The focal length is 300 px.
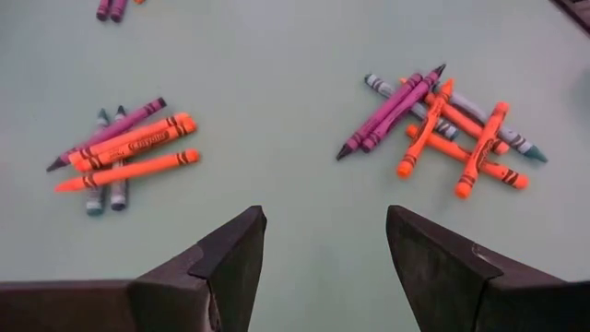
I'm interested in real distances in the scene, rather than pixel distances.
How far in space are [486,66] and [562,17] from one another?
0.106m

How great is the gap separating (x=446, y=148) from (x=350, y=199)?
0.252 ft

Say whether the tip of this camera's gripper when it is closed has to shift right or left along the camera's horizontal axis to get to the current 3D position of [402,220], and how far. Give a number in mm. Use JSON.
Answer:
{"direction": "right", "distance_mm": 22}

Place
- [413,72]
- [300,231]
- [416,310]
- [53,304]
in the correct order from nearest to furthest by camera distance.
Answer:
1. [53,304]
2. [416,310]
3. [300,231]
4. [413,72]

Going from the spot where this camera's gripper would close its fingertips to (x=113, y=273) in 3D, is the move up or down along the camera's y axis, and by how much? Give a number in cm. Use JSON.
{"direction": "down", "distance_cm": 4.7}

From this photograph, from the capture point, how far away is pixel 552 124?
0.230 m

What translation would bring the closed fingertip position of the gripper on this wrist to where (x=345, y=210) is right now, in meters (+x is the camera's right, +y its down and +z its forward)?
(0.022, 0.009, 0.094)

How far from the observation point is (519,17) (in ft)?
0.935

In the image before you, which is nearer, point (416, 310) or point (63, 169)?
point (416, 310)

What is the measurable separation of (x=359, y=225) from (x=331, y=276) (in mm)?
38

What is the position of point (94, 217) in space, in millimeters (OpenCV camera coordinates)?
(-142, 34, 207)

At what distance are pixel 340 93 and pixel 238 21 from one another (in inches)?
5.46

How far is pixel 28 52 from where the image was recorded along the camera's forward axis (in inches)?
11.37

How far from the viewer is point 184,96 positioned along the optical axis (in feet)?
0.840

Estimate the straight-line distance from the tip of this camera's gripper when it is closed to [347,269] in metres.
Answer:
0.088

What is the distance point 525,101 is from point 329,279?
8.43 inches

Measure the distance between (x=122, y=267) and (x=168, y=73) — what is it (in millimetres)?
170

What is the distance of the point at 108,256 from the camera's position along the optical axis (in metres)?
0.194

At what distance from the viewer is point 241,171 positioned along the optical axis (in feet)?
0.724

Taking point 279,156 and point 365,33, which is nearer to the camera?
point 279,156

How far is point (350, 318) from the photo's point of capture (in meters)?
0.170

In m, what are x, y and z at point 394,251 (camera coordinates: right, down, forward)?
(0.032, 0.027, 0.098)

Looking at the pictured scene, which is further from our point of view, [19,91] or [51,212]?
[19,91]

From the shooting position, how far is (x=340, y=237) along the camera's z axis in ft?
0.638

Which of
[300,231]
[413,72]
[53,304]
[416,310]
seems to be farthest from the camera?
[413,72]

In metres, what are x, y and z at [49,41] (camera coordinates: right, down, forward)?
(-0.249, -0.128, 0.295)
